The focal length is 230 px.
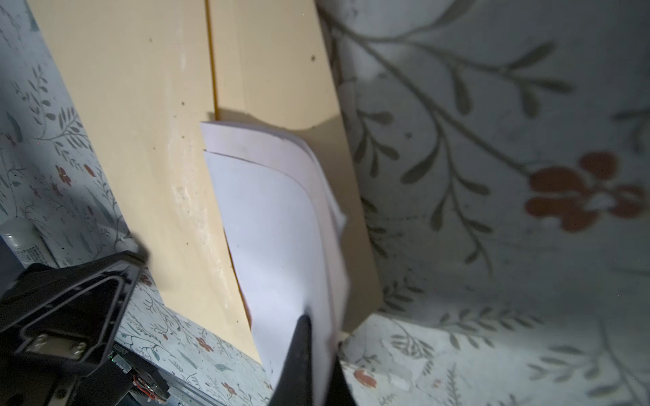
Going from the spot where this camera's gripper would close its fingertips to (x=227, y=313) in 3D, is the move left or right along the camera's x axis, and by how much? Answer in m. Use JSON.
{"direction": "left", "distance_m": 0.055}

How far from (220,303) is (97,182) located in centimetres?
11.2

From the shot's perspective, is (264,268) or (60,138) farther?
(60,138)

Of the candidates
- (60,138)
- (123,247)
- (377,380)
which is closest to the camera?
(377,380)

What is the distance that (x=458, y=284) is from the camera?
0.073m

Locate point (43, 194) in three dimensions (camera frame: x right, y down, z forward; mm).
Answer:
(-255, -3, 215)

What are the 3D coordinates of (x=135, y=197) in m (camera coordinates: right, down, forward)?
(-0.107, 0.000, 0.138)

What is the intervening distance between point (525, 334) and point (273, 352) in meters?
0.111

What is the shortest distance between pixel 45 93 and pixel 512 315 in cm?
24.2

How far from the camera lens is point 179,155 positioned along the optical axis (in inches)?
4.08

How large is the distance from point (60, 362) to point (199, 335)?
3.29 inches

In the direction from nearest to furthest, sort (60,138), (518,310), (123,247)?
(518,310) < (60,138) < (123,247)

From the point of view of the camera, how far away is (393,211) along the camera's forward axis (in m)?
0.071

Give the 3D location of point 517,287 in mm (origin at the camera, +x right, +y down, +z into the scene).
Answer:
(59, 24, 65)

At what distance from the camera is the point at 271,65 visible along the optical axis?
0.068 meters

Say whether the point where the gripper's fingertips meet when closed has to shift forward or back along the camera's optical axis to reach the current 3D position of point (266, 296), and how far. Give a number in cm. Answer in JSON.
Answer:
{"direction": "forward", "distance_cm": 2.0}

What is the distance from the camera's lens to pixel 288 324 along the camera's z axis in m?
0.109

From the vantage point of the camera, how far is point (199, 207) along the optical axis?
11.5cm

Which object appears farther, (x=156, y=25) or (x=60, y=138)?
(x=60, y=138)

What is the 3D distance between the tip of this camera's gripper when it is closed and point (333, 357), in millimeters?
26

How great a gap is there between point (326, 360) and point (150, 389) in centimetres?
46.9

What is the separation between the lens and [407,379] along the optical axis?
10.4 cm

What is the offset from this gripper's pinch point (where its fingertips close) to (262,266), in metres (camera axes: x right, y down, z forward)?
(-0.023, -0.020, 0.013)

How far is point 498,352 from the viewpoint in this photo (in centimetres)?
7.7

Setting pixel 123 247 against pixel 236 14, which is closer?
pixel 236 14

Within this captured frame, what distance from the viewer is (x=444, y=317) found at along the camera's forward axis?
0.081 meters

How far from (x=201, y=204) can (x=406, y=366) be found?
0.117 metres
